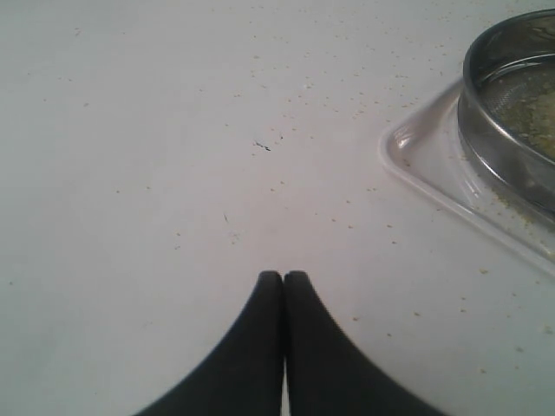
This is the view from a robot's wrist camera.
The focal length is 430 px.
the spot at pixel (x=115, y=250) z distance from camera = 260 millimeters
the spot at pixel (x=231, y=403) compared to the spot at pixel (x=250, y=100), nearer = The spot at pixel (x=231, y=403)
the spot at pixel (x=548, y=277) vs the spot at pixel (x=386, y=149) farther = The spot at pixel (x=386, y=149)
depth at the spot at pixel (x=533, y=363) = 210 millimeters
the spot at pixel (x=89, y=342) depth from viewpoint = 223 millimeters
real distance the spot at pixel (x=231, y=403) to the spot at pixel (x=250, y=100) = 312 millimeters
